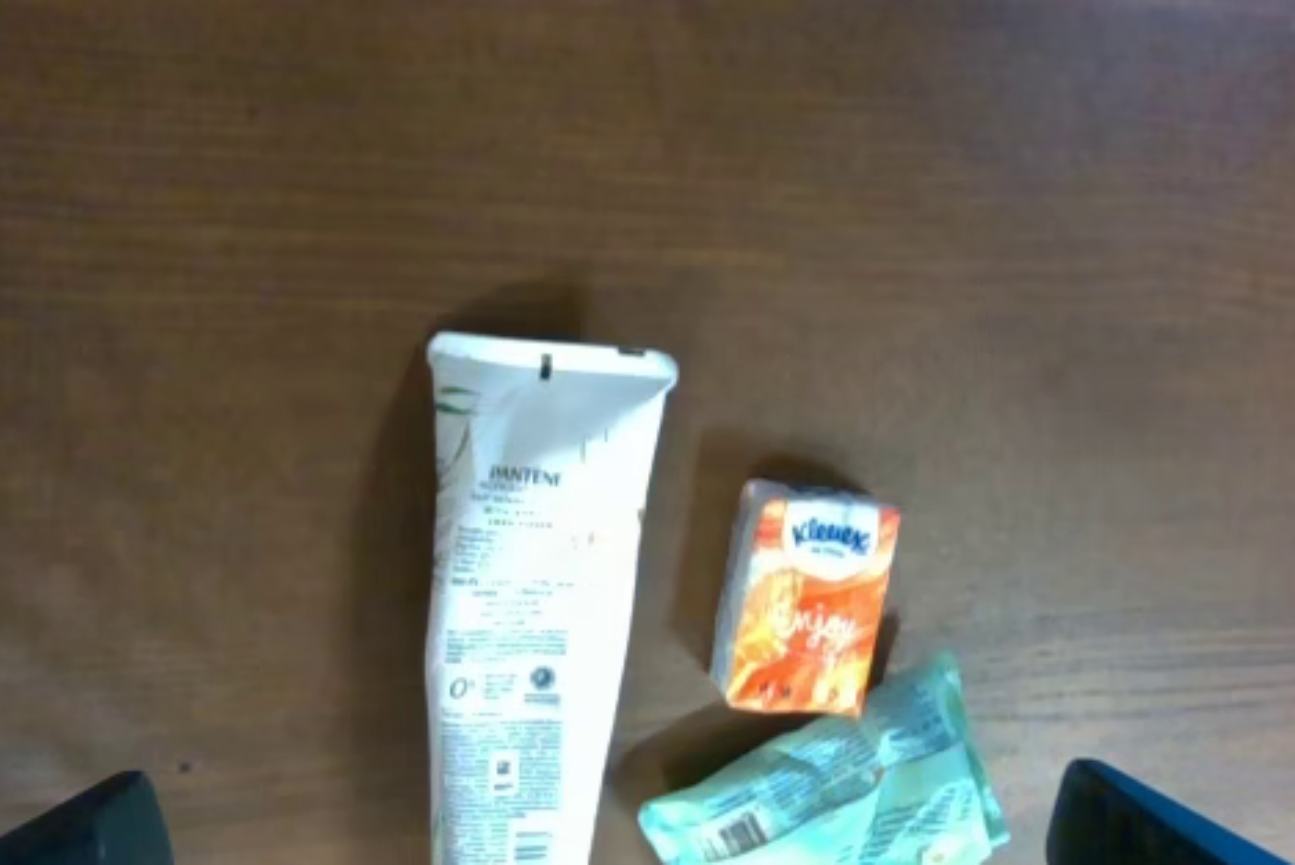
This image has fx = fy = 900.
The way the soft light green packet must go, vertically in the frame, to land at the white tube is up.
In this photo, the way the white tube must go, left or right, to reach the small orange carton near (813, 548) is right.
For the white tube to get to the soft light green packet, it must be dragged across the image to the right.
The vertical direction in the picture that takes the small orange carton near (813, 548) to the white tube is up.
